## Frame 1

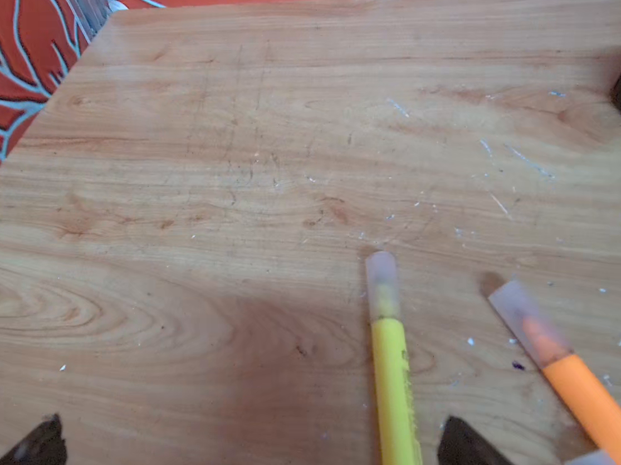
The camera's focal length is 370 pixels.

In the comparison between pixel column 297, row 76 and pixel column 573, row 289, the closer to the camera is pixel column 573, row 289.
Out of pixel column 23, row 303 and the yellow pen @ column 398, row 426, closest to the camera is the yellow pen @ column 398, row 426.
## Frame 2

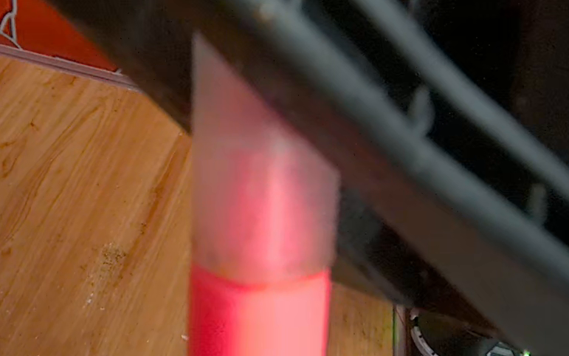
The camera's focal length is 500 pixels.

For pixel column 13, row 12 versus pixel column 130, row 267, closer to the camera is pixel column 130, row 267.
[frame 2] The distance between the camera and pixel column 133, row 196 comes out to 52 cm.
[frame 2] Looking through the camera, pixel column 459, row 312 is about 8 cm away.
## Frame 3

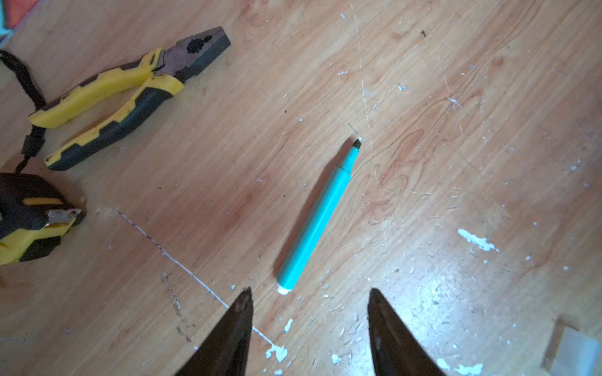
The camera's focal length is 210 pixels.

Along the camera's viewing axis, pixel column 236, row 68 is 18 cm out.
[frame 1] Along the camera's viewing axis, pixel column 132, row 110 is 31 cm out.
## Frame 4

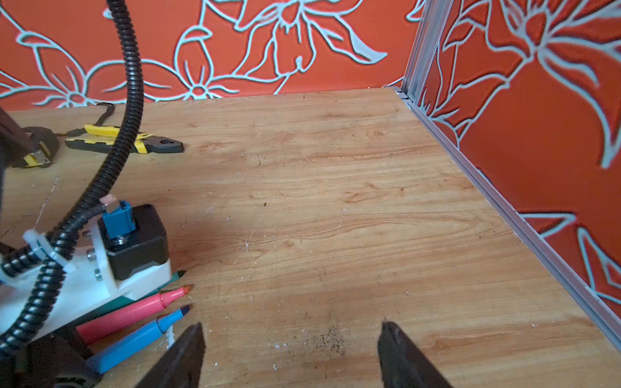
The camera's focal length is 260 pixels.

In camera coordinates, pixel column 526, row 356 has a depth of 24 cm.
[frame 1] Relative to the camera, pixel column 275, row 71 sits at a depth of 33 cm.
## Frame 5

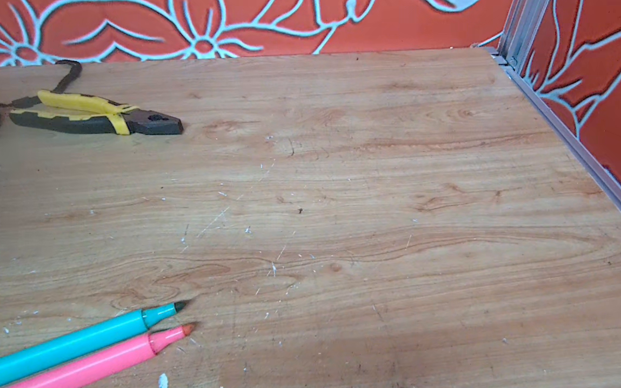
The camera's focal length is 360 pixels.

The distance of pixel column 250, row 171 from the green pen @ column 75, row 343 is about 19 cm.
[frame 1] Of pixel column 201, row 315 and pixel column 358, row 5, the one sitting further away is pixel column 358, row 5.
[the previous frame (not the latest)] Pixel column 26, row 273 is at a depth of 13 cm.
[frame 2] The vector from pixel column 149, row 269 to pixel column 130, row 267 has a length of 2 cm.
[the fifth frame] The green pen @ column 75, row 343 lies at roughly 23 cm from the camera.
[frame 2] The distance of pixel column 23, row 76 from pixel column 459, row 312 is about 66 cm.
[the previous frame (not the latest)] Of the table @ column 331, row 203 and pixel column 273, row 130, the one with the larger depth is pixel column 273, row 130.
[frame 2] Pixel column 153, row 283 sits 46 cm from the camera.
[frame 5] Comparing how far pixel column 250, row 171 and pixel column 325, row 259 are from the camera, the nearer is pixel column 325, row 259.
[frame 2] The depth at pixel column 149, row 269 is 46 cm.
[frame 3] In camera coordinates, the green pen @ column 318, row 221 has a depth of 16 cm.
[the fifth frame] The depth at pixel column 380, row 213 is 31 cm.
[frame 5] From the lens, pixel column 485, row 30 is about 55 cm away.
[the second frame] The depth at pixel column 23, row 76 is 61 cm.
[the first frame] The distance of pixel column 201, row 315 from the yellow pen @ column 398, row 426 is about 11 cm.
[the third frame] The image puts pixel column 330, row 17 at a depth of 18 cm.
